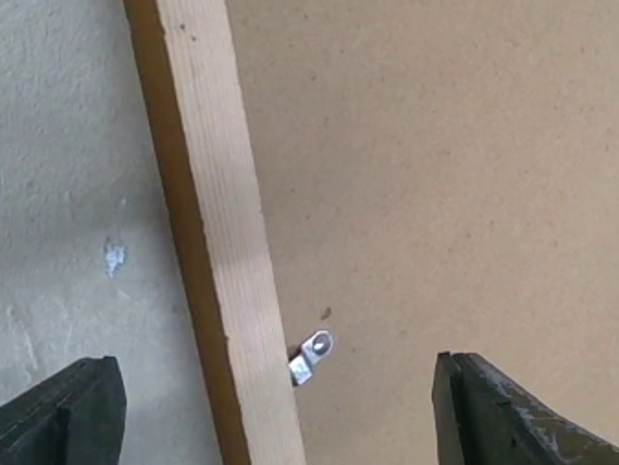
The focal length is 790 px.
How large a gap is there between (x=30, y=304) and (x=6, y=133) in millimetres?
38

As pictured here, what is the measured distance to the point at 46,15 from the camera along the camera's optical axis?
16.2 cm

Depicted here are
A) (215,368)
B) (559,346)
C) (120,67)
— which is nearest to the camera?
(120,67)

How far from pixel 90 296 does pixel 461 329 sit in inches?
4.28

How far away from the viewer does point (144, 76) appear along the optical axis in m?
0.173

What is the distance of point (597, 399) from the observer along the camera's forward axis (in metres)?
0.278

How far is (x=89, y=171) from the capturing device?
6.85 inches

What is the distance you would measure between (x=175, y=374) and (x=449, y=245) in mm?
83

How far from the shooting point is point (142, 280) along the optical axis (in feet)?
0.611

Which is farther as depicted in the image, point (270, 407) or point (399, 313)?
point (399, 313)

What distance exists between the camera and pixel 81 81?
0.169 metres

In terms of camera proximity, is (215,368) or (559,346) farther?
(559,346)

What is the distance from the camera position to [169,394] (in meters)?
0.197

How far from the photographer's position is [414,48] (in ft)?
0.657

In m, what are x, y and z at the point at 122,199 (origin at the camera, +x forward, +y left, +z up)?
(0.179, 0.042, 0.007)

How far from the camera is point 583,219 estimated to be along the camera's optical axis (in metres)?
0.250

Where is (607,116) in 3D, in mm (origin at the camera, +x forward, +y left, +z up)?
(245, -93, 36)

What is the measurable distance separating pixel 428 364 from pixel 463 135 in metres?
0.067

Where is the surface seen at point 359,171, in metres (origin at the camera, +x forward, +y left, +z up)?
(0.199, -0.013, 0.015)

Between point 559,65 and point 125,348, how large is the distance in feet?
0.476

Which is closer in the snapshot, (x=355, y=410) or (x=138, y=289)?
(x=138, y=289)

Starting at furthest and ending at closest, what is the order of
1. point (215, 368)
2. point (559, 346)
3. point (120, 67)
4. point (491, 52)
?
point (559, 346)
point (491, 52)
point (215, 368)
point (120, 67)

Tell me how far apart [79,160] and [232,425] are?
0.245 ft
